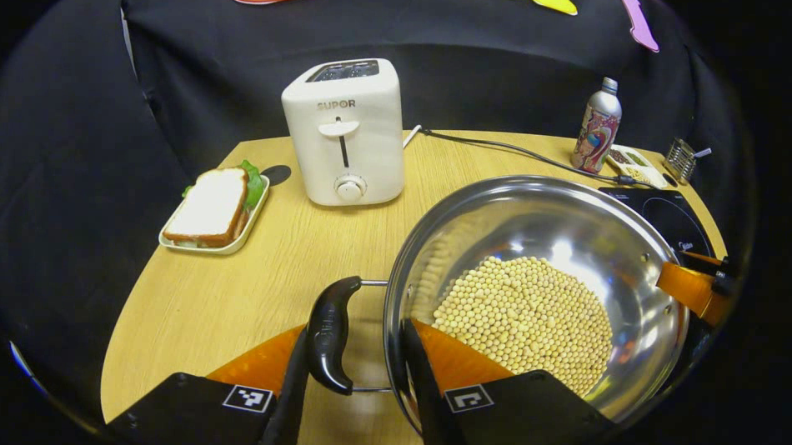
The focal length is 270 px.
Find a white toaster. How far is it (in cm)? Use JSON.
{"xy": [340, 99], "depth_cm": 21.2}
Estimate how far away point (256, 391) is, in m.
0.07
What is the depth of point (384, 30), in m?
0.39
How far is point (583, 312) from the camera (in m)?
0.16
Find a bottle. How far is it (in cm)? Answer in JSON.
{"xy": [588, 156], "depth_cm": 29.9}
